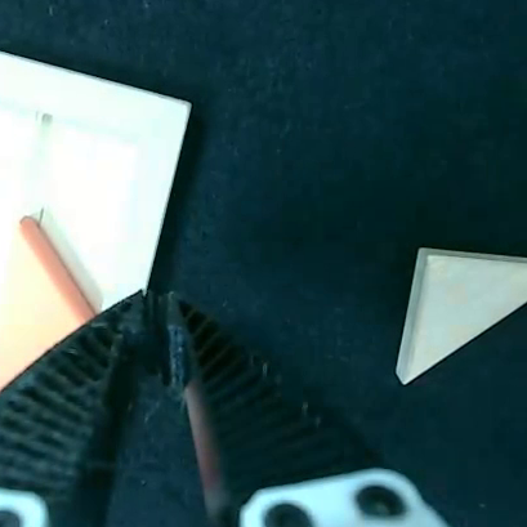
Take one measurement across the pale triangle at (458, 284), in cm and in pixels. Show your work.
True span ≈ 2.4 cm
Edges: (434, 249), (489, 329)
Apparent span = sqrt((489 - 434)^2 + (329 - 249)^2) = 97 px
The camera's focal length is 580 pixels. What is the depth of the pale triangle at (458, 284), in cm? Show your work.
Distance from the camera = focal length * true span / apparent span = 580 * 2.4 / 97 = 14.4 cm
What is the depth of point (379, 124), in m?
0.142
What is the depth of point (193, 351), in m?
0.112
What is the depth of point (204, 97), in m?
0.142
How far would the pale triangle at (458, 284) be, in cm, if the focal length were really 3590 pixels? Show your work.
Distance from the camera = focal length * true span / apparent span = 3590 * 2.4 / 97 = 88.8 cm
